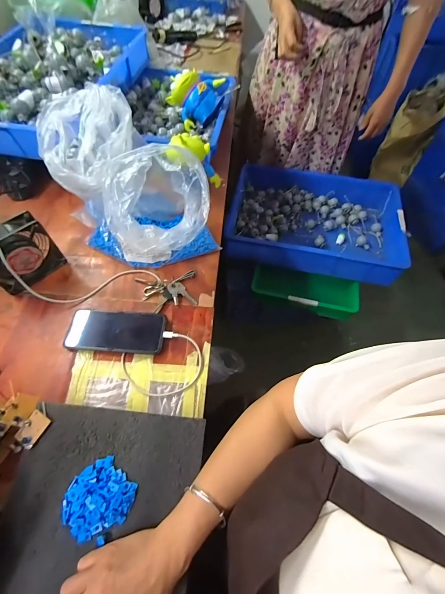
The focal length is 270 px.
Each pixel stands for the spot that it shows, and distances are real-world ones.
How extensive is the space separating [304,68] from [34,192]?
89.4 cm

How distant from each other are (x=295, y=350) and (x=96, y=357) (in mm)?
963

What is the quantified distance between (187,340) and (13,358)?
30.4 cm

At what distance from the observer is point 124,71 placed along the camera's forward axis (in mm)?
785

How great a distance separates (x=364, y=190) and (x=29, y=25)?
4.263 ft

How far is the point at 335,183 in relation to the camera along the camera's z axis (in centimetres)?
113.4

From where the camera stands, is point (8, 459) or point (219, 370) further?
point (219, 370)

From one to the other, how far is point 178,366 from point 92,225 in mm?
390

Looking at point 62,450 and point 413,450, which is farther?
point 62,450

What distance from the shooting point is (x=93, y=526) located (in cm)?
35.1

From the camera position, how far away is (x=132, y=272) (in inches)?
22.57

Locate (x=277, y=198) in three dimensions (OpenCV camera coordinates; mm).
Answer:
(227, -405, 1128)

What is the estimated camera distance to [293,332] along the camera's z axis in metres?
1.251

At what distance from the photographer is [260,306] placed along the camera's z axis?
1.207 m

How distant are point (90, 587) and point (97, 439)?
152 mm

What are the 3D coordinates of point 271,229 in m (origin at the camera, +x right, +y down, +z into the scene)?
(0.192, -0.262, 1.065)

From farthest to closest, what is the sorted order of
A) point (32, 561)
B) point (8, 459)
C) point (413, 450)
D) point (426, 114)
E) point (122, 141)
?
point (426, 114), point (122, 141), point (8, 459), point (32, 561), point (413, 450)

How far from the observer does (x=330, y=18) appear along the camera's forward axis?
802 mm

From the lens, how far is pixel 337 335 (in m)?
1.279

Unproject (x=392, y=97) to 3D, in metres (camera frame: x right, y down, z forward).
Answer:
(0.548, -0.644, 0.888)

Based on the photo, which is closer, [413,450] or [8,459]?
[413,450]

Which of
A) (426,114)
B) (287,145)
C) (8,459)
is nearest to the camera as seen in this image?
(8,459)

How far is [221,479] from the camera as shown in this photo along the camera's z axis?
1.147ft
